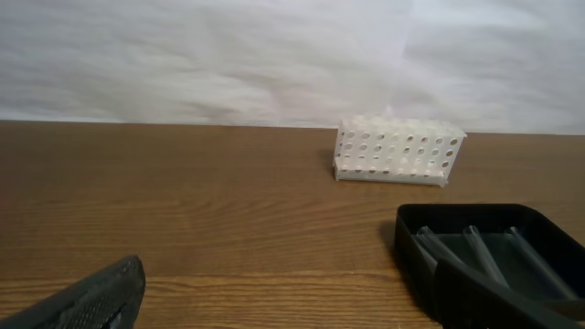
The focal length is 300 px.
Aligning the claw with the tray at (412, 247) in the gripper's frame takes 120 mm to the right and 138 mm down.
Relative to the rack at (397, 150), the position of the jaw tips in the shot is lower.
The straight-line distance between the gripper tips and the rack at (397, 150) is 408 mm.
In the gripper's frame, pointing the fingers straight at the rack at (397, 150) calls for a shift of 150 mm to the right and 111 mm down.
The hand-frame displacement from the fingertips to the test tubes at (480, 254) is 214 mm to the right, 172 mm down and 204 mm forward.
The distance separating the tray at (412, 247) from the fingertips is 252 mm.
